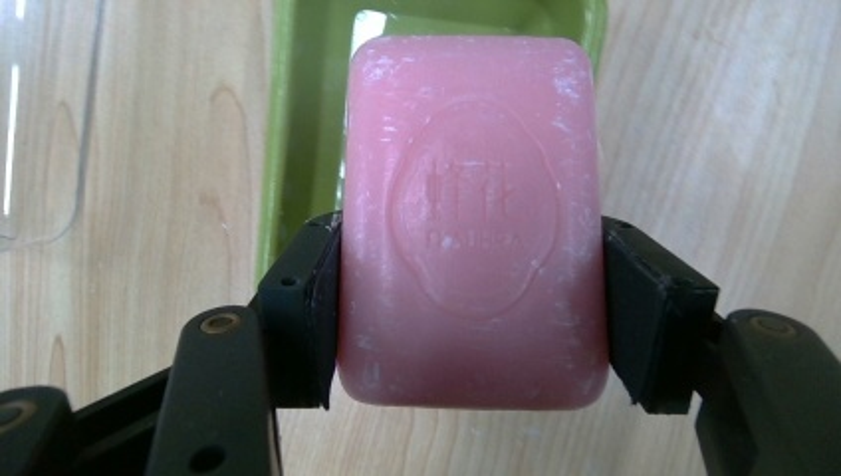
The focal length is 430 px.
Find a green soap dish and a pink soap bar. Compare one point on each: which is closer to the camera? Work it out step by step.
Green soap dish: pixel (322, 26), depth ≈ 13.2 cm
Pink soap bar: pixel (471, 314), depth ≈ 7.2 cm
Compare the depths: 7.2 < 13.2
Closer to the camera: pink soap bar
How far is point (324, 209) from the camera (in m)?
0.149
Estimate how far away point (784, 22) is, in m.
0.144
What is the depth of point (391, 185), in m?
0.074
